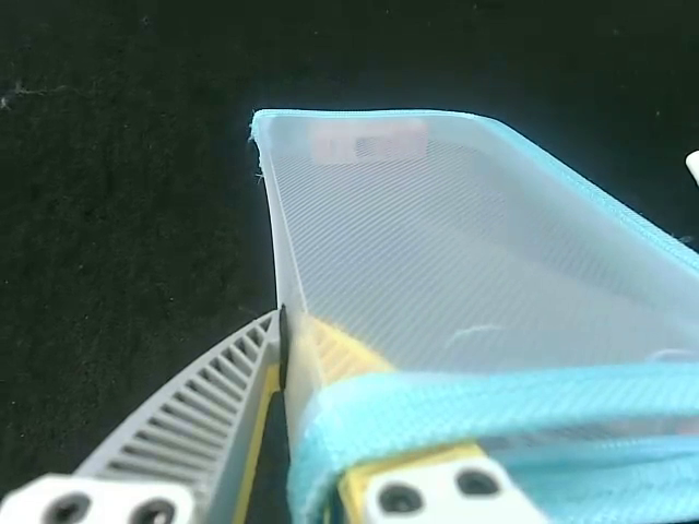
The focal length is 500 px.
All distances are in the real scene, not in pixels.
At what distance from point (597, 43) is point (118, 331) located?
12.74 inches

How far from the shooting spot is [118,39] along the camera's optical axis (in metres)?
0.298

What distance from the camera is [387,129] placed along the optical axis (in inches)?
10.52

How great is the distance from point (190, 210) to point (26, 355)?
4.00 inches

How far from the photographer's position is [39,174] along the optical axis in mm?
265

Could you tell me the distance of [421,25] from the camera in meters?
0.310

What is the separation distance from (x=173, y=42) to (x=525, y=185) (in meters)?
0.220

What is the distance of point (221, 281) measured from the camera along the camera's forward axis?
24.7 centimetres

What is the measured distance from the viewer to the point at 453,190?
0.823 feet

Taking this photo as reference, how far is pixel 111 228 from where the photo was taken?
255 millimetres

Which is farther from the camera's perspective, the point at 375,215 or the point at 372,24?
the point at 372,24

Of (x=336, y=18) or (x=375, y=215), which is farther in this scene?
(x=336, y=18)

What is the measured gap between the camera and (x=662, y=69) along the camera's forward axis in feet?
1.001

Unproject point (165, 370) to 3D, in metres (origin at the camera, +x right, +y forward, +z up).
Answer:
(-0.080, 0.231, -0.053)

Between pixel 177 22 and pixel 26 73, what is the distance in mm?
92

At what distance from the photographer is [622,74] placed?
0.302m

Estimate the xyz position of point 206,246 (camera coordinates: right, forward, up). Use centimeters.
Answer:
(-6.7, 25.4, 0.5)

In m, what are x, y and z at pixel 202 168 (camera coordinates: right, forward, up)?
(-0.073, 0.270, 0.047)

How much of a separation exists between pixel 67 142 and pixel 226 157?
3.43 inches

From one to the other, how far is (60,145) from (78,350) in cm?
11.5
